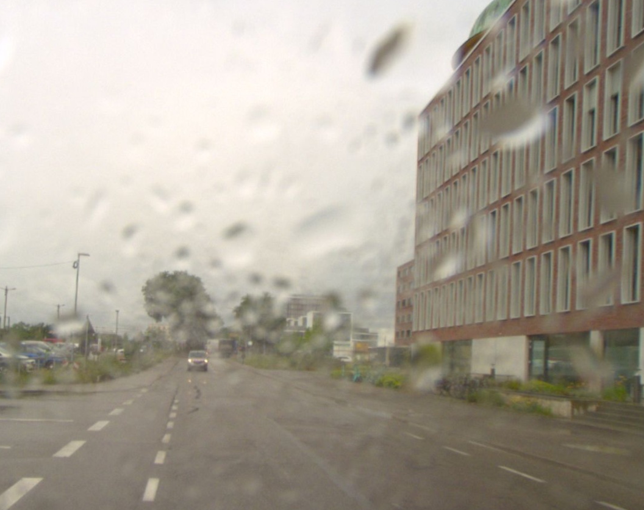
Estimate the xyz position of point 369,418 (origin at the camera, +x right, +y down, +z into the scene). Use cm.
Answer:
(121, 463, 1588)

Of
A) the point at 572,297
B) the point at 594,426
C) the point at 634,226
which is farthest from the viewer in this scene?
the point at 572,297

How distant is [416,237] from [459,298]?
10167 millimetres

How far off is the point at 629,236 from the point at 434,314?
62.9 feet

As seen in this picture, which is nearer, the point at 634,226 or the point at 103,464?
the point at 103,464

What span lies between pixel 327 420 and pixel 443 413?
6.04 m

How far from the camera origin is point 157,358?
55393mm

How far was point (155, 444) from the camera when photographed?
922 cm

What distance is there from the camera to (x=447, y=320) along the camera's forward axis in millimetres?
40444

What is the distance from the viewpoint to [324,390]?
90.8ft

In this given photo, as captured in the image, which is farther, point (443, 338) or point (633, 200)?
point (443, 338)

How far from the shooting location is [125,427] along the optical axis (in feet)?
36.2

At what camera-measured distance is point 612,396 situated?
20141 mm

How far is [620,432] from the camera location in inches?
623

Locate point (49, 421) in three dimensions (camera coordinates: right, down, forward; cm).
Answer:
(-631, 375, 1138)

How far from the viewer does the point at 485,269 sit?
117 feet

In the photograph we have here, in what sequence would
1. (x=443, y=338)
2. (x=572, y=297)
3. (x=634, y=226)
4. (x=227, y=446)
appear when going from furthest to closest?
(x=443, y=338) → (x=572, y=297) → (x=634, y=226) → (x=227, y=446)

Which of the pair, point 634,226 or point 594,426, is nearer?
point 594,426

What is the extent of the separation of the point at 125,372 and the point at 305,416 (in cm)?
1855

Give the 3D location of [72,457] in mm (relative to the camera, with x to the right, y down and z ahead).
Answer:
(-3906, 3122, 7704)

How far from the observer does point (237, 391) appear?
72.5 feet

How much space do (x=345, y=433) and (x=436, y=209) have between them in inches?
1361

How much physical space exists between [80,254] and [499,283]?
23.0 m
